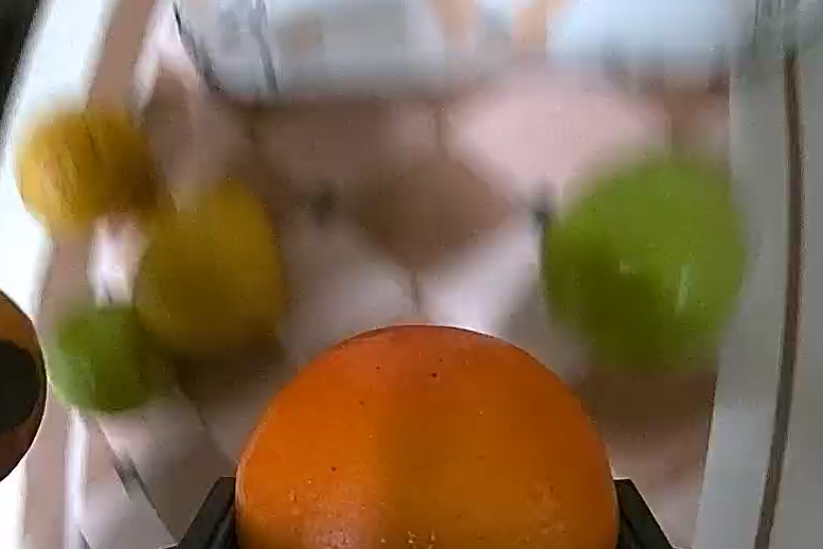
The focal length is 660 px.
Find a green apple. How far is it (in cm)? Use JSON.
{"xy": [641, 259], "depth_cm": 14.9}
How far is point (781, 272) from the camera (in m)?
0.178
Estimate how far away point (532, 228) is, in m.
0.210
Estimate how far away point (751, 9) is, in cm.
17.8
